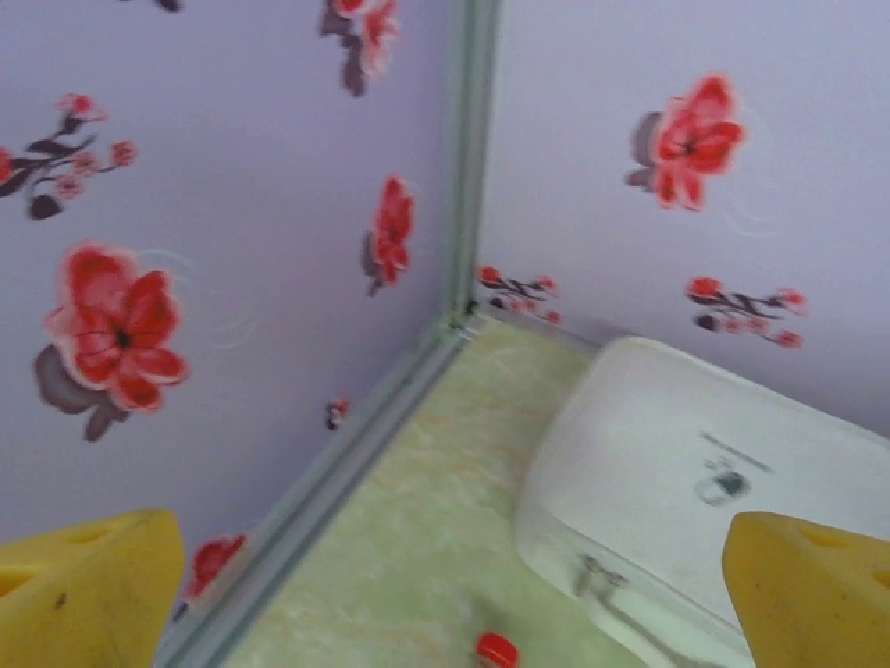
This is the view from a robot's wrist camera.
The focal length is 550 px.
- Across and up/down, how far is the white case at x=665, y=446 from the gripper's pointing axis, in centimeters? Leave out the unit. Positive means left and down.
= [-16.3, 20.7]
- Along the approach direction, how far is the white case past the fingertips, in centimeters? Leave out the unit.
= 25.8
